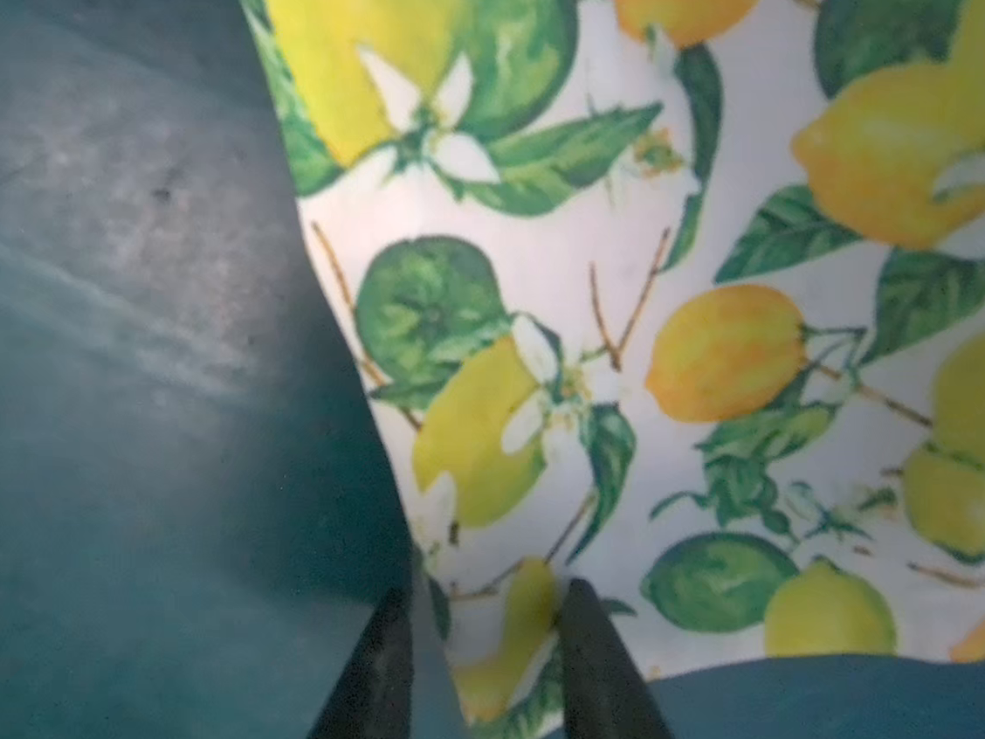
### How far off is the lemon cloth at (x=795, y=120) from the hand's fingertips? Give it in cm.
Roughly 8.5 centimetres

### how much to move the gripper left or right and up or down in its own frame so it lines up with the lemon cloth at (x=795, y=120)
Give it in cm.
3.9 centimetres right; 7.3 centimetres up

